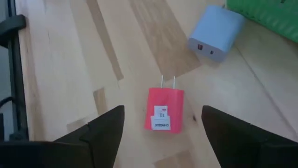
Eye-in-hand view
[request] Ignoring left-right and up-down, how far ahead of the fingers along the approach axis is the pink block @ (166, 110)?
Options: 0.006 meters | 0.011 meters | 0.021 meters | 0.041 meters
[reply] 0.021 meters
